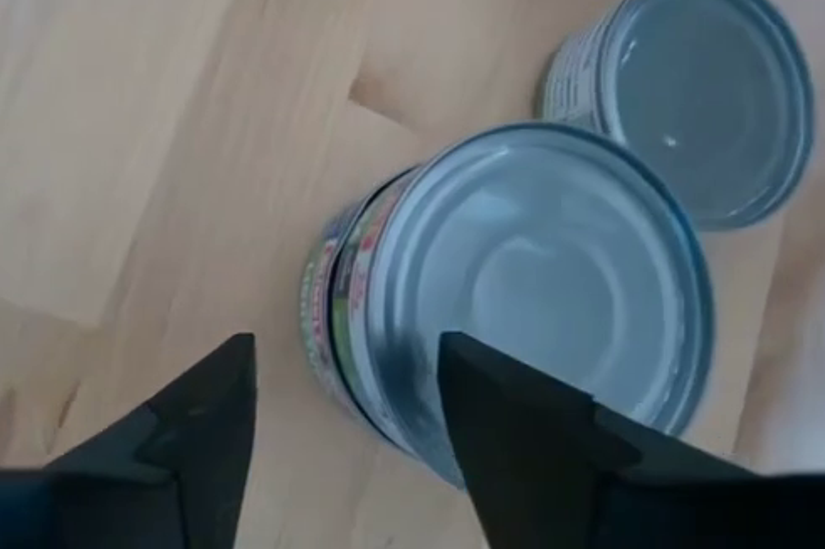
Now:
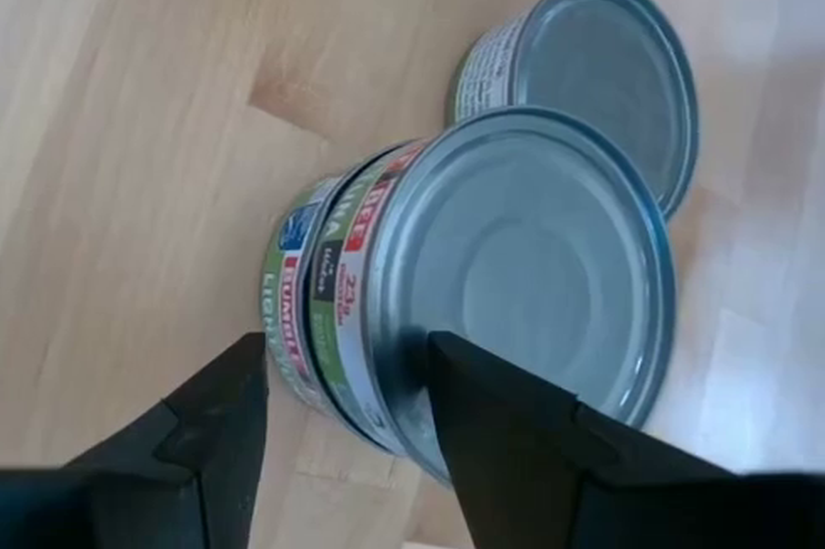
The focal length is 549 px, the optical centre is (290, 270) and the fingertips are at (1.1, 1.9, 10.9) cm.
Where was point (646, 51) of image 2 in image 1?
[750, 40]
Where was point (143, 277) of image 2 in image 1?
[251, 251]
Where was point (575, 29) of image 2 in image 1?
[668, 21]
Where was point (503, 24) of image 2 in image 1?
[593, 21]
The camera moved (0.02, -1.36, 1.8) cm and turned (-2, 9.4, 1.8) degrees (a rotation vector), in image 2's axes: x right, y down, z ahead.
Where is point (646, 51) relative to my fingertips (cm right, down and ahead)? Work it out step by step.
In image 1: (750, 40)
Lens distortion: small
With the camera's turn undone = (750, 40) rotated by (2, -9.4, -1.8) degrees = (613, 32)
Disparity in x = 613 − 646 = -33 px
Pixels from centre = 613 − 290 = 323 px
Depth = (focal length × move right − pixels from centre × move ahead) / disparity = (549 × 0.02 − 323 × 1.8) / (-33) = (10.98 − 581.4) / (-33) = -570.42 / (-33) = 17.3 cm
Right of the camera ≈ 11.4 cm
Down from the camera ≈ -7.0 cm
Offset = (right, down, depth) − fingertips = (11.4, -7.0, 17.3) − (1.1, 1.9, 10.9) = (10.3, -8.9, 6.4) cm
Would the fingertips close on that exact spot? no
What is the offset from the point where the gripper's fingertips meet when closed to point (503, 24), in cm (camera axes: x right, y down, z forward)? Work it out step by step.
In image 1: (593, 21)
Lens distortion: small, but there's too little parallax to triangulate reliably
Depth by eye ≈ 17.6 cm
Right of the camera = (x − centre x) × depth / focal length = (503 − 290) × 17.6 / 549 = 6.8 cm
Down from the camera = (y − centre y) × depth / focal length = (24 − 270) × 17.6 / 549 = -7.9 cm
Offset = (right, down, depth) − fingertips = (6.8, -7.9, 17.6) − (1.1, 1.9, 10.9) = (5.7, -9.8, 6.7) cm
Would the fingertips close on that exact spot? no
